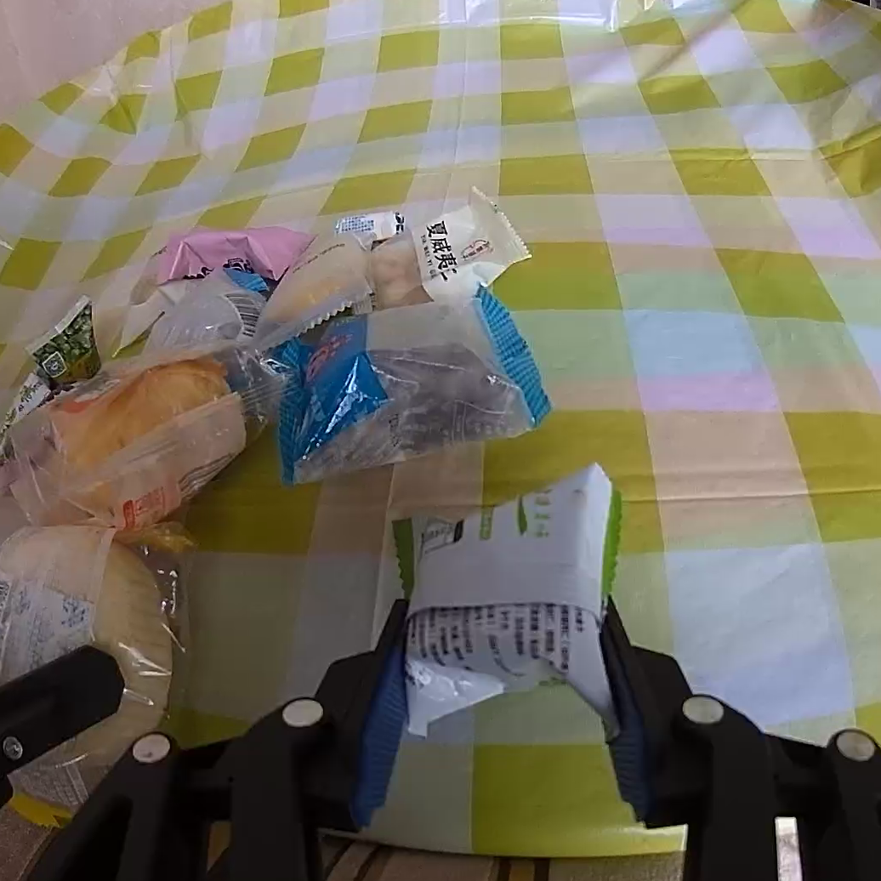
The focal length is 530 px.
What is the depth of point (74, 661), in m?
0.088
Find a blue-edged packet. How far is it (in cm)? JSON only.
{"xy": [414, 379], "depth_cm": 14.9}
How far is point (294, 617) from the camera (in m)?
0.151
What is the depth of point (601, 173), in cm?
28.0
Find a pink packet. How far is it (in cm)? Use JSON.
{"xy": [197, 252], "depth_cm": 20.8}
